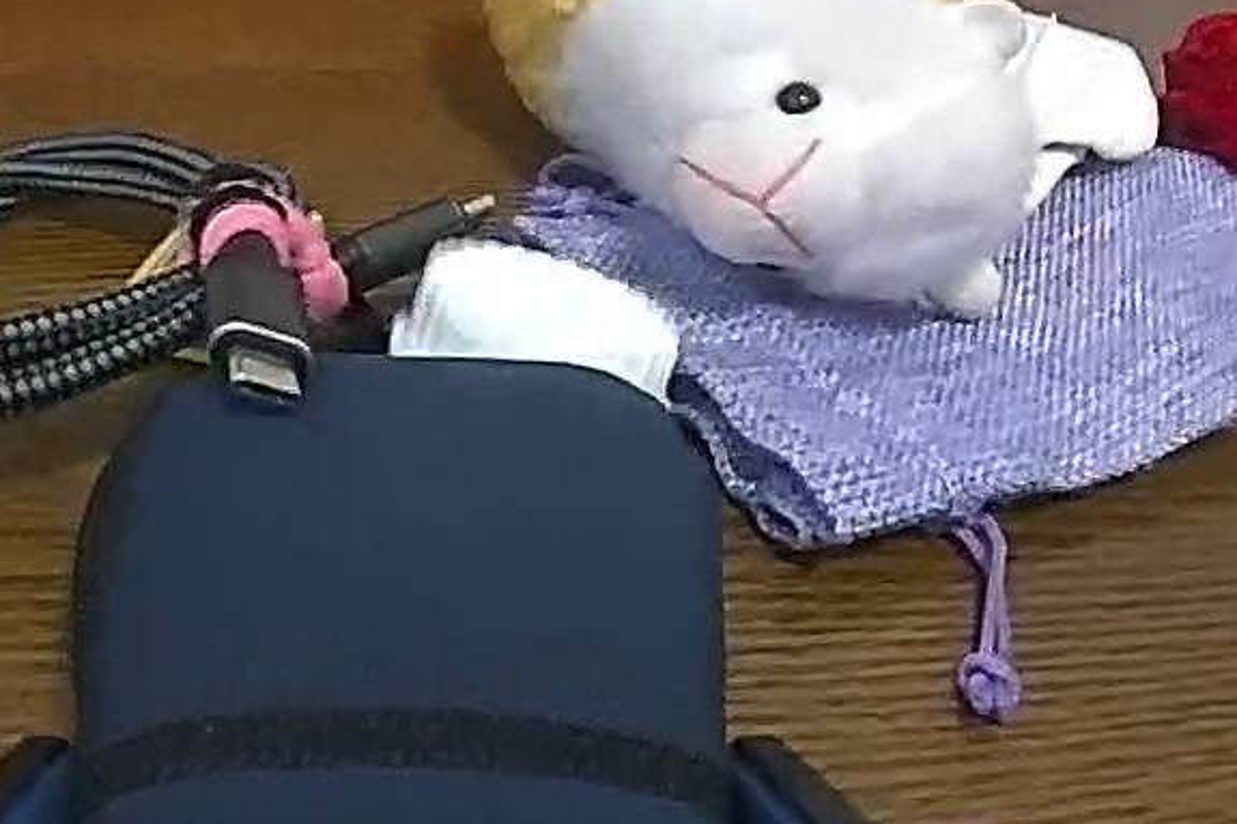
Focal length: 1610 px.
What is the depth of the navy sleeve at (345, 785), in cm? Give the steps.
Actual span ~ 5.6 cm
Edge pixels: (83, 783), (731, 790)
Span in pixels = sqrt((731 - 83)**2 + (790 - 783)**2) = 648 px
Depth = focal length * actual span / span in pixels = 1610 * 5.6 / 648 = 13.9 cm
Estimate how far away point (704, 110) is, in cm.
23.7
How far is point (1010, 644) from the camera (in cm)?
19.7
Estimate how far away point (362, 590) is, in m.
0.150
